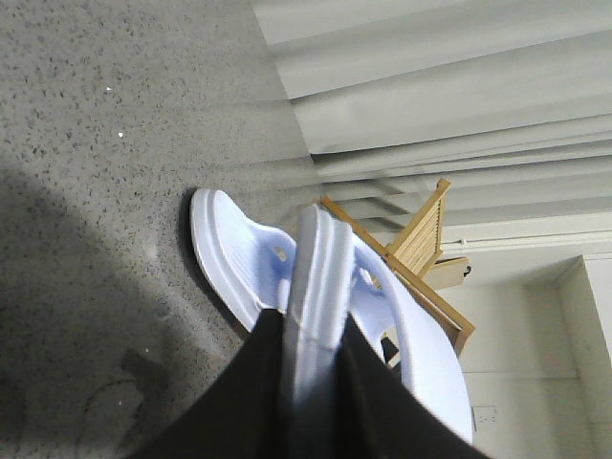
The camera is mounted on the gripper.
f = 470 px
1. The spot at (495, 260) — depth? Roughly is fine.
Approximately 1585 millimetres
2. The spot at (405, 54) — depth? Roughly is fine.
Approximately 708 millimetres
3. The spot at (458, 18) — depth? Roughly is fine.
Approximately 680 millimetres
